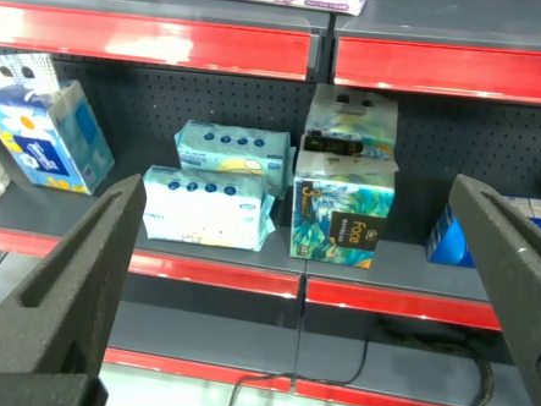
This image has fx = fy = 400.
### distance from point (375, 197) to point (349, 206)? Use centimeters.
The vector from point (375, 197) to point (349, 206) has a length of 3.7 cm.

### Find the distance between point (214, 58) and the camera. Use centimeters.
Point (214, 58) appears at a camera distance of 36.4 cm.

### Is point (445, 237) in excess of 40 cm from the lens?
yes

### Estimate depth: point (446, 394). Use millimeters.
Point (446, 394) appears at a camera distance of 857 mm.

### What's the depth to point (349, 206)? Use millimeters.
Looking through the camera, point (349, 206) is about 544 mm away.

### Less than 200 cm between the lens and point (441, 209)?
yes

